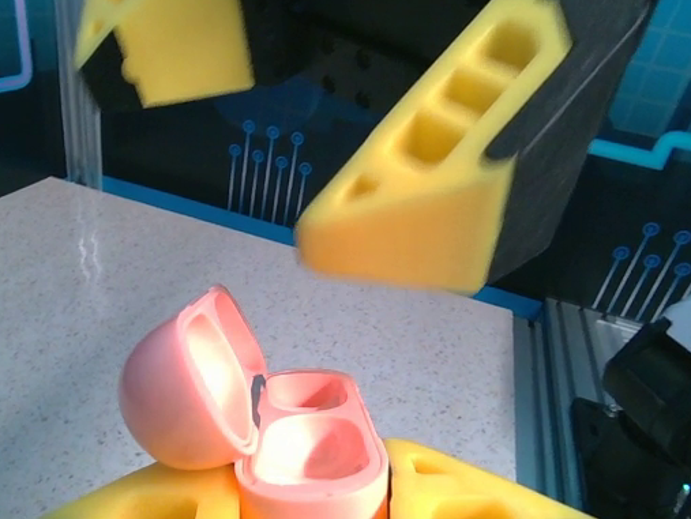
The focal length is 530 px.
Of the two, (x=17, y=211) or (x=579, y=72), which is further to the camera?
(x=17, y=211)

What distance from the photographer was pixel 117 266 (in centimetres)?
61.1

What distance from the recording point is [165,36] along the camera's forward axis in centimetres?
15.0

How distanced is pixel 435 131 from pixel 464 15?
2.28 inches

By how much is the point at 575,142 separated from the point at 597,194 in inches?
24.59

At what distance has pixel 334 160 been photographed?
28.93 inches

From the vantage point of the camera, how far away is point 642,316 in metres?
0.715

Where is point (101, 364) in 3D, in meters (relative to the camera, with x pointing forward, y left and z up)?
(0.466, 0.223, -0.096)

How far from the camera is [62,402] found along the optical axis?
16.47 inches

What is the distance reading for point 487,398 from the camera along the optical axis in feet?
1.731

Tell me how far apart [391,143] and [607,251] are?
26.62 inches

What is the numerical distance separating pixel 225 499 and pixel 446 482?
0.029 metres

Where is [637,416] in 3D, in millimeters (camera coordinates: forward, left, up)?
(390, -209, -113)

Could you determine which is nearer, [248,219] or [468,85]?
[468,85]

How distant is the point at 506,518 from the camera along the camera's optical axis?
6.6cm

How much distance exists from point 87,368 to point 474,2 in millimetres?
447

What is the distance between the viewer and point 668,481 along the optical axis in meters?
0.412

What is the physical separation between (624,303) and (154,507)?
0.754 m

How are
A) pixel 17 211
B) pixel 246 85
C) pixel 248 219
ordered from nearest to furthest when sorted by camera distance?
1. pixel 246 85
2. pixel 17 211
3. pixel 248 219

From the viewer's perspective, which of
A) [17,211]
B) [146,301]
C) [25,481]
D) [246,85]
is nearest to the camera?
[246,85]

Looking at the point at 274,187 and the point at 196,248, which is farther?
the point at 274,187

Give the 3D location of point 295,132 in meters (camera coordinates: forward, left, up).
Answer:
(0.734, 0.070, 0.174)

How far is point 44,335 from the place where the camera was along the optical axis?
483 millimetres
